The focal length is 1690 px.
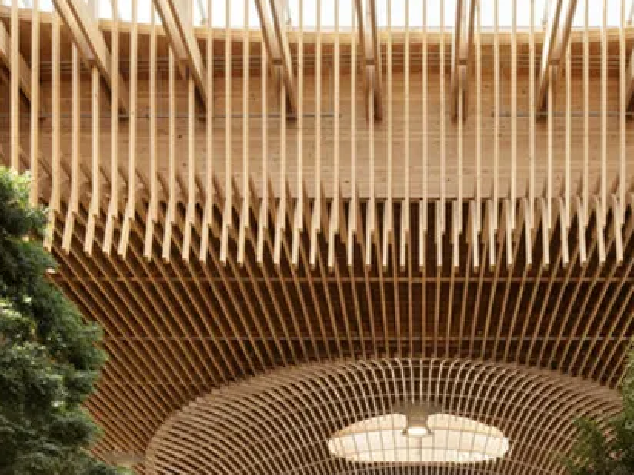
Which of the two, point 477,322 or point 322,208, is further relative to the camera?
point 477,322

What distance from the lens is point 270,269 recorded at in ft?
64.5

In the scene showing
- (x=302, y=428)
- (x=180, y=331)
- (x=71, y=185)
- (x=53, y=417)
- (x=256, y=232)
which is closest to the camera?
(x=53, y=417)

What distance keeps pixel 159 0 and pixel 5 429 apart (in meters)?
3.09

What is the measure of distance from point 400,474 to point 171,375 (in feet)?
76.7

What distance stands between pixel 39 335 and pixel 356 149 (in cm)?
315

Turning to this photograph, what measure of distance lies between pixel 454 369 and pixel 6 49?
13741 millimetres

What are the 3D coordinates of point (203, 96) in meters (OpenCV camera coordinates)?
(-0.91, -1.14, 13.73)

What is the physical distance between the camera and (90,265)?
1816cm

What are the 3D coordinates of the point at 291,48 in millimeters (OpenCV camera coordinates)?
(-205, -1564, 14068)

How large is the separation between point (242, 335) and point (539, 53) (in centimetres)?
979

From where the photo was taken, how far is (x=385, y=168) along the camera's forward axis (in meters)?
14.1

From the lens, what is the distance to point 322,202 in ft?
48.2

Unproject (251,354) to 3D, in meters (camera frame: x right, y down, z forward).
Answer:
(-0.94, 1.69, 24.51)

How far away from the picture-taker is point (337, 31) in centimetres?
1308

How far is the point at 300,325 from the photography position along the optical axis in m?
22.7

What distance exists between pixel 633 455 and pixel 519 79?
7.14 m

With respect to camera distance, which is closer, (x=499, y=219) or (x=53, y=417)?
(x=53, y=417)

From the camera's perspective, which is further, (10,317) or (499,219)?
(499,219)

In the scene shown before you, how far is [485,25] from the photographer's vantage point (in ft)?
46.8

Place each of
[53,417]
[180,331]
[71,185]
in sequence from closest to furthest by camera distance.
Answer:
1. [53,417]
2. [71,185]
3. [180,331]

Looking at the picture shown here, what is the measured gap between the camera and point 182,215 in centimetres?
1565

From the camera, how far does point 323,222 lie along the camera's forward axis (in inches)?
636
